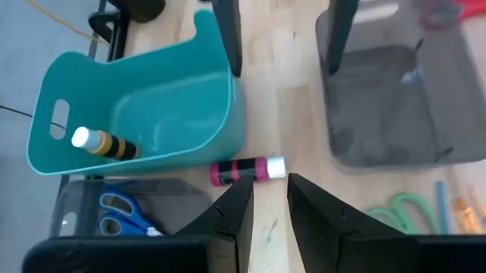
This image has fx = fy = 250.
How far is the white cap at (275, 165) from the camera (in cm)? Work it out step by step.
True span: about 2.8 cm
Edges: (274, 157), (277, 178)
Apparent span = sqrt((277 - 274)^2 + (178 - 157)^2) = 21 px
Depth = focal length * true span / apparent span = 250 * 2.8 / 21 = 33.3 cm
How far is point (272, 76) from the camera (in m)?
0.381
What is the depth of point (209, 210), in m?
0.072
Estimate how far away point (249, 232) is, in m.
0.085
